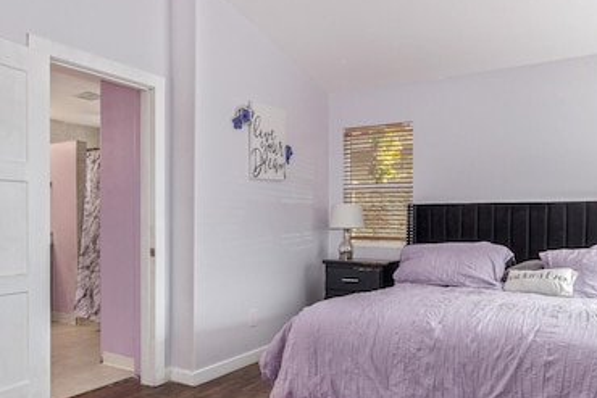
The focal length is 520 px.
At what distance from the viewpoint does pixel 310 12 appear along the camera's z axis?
3950 mm

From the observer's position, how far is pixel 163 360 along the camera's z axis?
3.61 m

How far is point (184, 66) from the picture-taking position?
3.67 m

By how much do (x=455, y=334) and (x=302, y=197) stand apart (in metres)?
2.65

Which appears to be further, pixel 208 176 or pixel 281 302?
pixel 281 302

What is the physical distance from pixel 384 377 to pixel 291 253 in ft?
7.60

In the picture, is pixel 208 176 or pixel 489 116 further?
pixel 489 116

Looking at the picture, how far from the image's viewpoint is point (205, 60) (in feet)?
12.2

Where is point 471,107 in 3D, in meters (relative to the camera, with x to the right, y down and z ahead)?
(1.51, -0.79, 4.47)

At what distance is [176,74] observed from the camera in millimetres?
3707

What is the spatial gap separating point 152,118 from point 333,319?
6.43ft

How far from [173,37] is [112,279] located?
1.89 m

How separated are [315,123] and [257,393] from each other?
261 cm

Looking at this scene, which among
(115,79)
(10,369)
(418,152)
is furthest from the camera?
(418,152)

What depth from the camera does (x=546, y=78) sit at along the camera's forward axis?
414 centimetres

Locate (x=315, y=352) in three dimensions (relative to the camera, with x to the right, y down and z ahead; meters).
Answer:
(0.09, 0.77, 2.55)

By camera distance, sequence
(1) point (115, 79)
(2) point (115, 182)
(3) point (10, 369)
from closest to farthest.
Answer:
(3) point (10, 369)
(1) point (115, 79)
(2) point (115, 182)

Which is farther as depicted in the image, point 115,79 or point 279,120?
point 279,120

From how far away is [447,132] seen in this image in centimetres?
459

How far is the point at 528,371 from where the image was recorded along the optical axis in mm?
2008

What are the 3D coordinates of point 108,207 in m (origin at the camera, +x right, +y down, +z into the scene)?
(-1.48, 0.07, 4.07)

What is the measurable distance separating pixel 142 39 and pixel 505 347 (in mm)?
2943

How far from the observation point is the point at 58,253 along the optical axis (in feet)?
18.7
